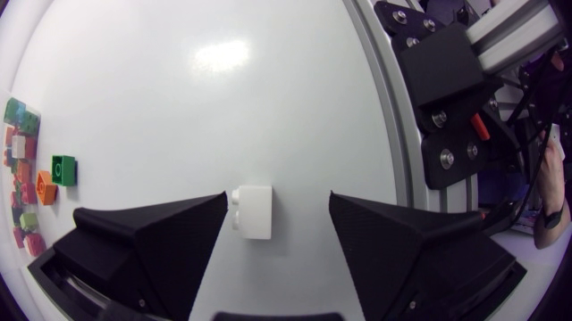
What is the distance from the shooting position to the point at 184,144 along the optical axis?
145 millimetres

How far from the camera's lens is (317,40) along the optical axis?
163 mm

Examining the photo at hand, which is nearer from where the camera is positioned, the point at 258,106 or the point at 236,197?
the point at 236,197

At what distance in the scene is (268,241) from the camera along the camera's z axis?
138 millimetres

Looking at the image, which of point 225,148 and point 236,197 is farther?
point 225,148

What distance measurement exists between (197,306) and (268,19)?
0.270 m

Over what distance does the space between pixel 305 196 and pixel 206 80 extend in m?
0.120

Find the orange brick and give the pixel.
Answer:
(45, 185)

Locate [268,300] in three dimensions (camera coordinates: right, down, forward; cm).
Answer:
(-0.7, 12.7, 12.9)

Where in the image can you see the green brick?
(62, 169)

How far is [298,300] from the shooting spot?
0.130 meters

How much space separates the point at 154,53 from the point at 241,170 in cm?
14.4

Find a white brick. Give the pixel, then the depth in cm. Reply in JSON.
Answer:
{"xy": [253, 211], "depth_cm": 11.1}

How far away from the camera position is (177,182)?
0.461 feet

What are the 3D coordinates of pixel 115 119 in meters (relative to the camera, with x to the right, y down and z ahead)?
(-0.152, -0.025, 0.145)

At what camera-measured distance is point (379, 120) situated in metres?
0.155

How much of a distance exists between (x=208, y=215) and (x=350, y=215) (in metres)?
0.064

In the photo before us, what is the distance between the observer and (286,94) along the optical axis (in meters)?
0.154

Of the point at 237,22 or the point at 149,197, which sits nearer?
the point at 149,197

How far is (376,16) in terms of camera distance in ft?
0.421
